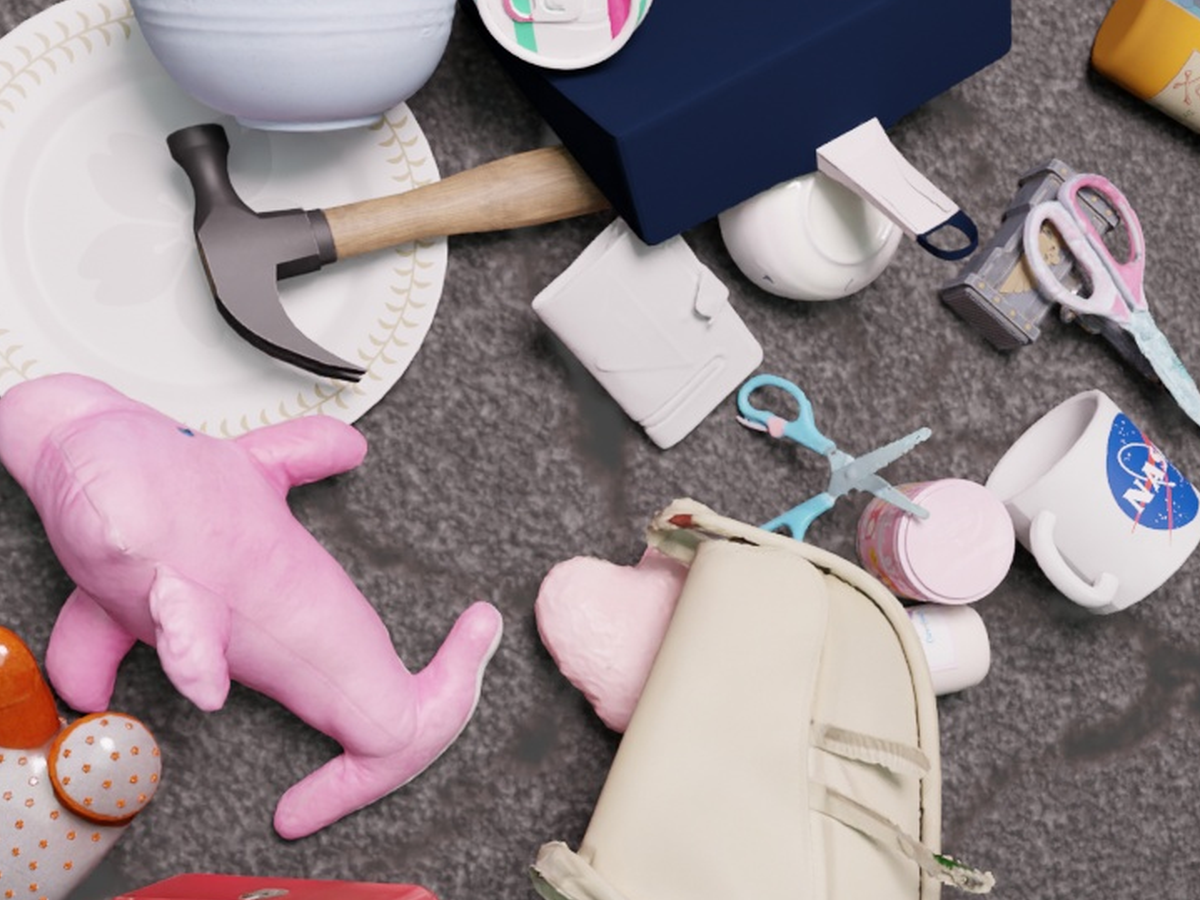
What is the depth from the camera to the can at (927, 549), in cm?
84.2
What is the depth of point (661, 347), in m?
0.785
